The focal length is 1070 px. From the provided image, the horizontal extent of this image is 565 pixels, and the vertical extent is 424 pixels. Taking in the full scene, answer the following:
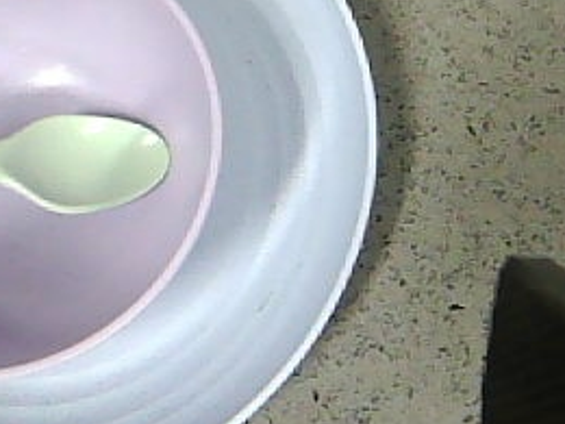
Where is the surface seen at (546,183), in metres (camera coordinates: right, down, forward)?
(0.082, -0.009, 0.344)

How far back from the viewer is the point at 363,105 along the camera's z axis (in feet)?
1.06

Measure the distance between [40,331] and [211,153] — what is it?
0.07 meters

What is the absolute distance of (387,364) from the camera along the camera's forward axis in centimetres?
33.2

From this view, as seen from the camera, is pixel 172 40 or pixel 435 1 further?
pixel 435 1

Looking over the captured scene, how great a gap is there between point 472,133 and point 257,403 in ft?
0.37

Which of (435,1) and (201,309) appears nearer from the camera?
(201,309)

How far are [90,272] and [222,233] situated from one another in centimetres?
4.2

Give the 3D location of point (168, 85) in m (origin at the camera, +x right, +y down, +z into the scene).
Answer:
(-0.036, -0.039, 0.334)

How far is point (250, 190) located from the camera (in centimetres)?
33.8

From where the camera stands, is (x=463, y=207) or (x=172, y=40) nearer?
(x=172, y=40)

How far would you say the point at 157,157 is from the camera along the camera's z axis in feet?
1.10

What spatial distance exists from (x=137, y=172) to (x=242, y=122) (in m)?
0.04

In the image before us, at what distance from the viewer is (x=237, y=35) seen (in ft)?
1.15

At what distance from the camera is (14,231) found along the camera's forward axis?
1.107 feet

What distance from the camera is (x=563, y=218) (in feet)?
1.12

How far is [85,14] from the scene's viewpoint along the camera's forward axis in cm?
34.0

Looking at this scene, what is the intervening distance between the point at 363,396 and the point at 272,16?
12.1cm

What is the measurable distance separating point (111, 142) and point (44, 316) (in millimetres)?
60

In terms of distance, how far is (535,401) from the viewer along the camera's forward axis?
0.366ft

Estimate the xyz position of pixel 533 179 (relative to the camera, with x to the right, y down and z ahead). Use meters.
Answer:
(0.078, -0.011, 0.345)
